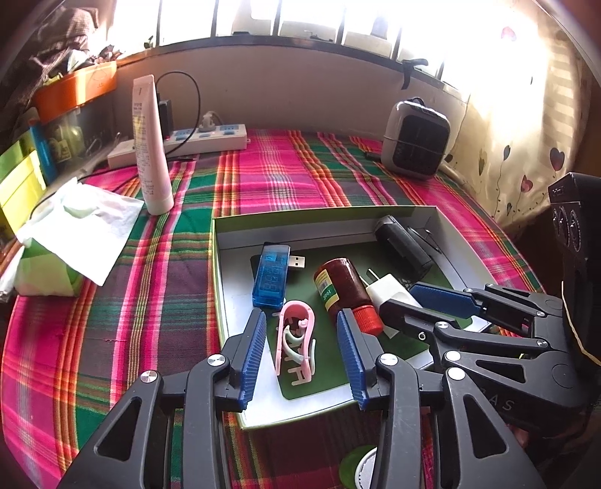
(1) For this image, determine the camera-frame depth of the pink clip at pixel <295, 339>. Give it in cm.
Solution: Roughly 13 cm.
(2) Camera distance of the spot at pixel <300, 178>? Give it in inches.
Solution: Roughly 12 in.
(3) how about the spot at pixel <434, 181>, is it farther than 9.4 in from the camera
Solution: Yes.
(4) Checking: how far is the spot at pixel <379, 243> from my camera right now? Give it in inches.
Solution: Roughly 9 in.
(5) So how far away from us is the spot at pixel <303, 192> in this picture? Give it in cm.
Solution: Roughly 27 cm.
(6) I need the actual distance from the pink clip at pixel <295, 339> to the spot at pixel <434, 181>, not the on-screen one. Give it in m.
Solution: Roughly 0.43 m.
